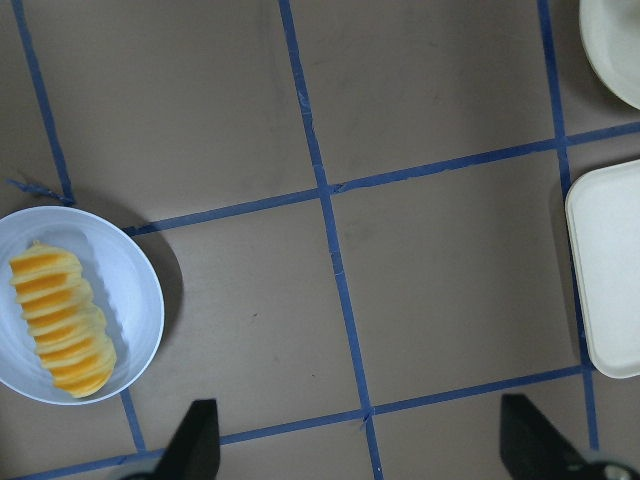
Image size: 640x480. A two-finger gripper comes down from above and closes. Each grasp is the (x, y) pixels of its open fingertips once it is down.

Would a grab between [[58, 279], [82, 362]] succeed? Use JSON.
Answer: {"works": false, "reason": "too_narrow"}

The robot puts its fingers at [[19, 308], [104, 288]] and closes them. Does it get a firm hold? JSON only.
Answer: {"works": true}

